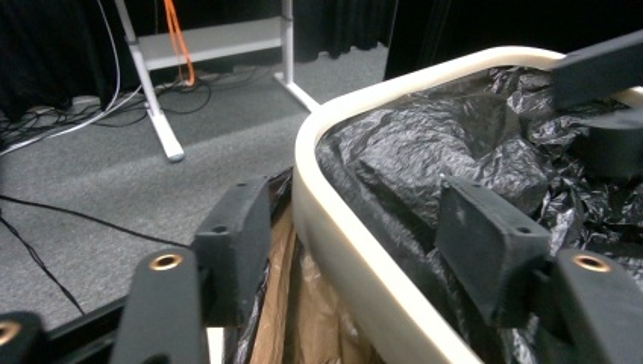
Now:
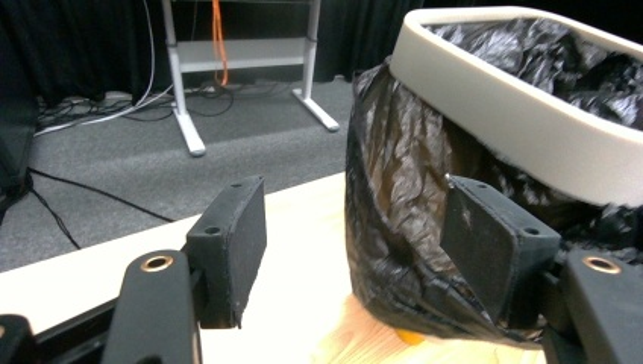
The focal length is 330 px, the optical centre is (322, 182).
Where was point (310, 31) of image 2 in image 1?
[284, 9]
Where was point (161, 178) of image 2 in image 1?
[139, 190]
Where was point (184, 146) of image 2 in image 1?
[161, 151]
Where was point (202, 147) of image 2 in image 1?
[180, 151]
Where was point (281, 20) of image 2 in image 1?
[251, 0]
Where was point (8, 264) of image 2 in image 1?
out of view
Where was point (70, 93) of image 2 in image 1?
[33, 103]
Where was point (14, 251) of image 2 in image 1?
out of view
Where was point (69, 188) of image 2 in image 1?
[40, 213]
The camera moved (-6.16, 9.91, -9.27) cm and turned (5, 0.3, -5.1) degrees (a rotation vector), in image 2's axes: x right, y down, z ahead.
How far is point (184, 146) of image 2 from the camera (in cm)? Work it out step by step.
In image 1: (161, 151)
Lens distortion: small
With the camera's turn undone = (161, 151) rotated by (-5, -0.3, 5.1) degrees = (162, 166)
Parallax in x = 162 - 184 = -22 px
Pixels from centre = 162 - 322 = -160 px
Depth = (focal length · move right - pixels from centre · move ahead) / parallax = (330 · (-6.16) - (-160) · (-9.27)) / (-22) = (-2032.8 - 1483.2) / (-22) = -3516 / (-22) = 159.8 cm
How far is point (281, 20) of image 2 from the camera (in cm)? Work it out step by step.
In image 1: (251, 0)
Lens distortion: small
With the camera's turn undone = (251, 0) rotated by (-5, -0.3, 5.1) degrees = (267, 30)
Parallax in x = 267 - 281 = -14 px
Pixels from centre = 267 - 322 = -55 px
Depth = (focal length · move right - pixels from centre · move ahead) / parallax = (330 · (-6.16) - (-55) · (-9.27)) / (-14) = (-2032.8 - 509.85) / (-14) = -2542.65 / (-14) = 181.6 cm
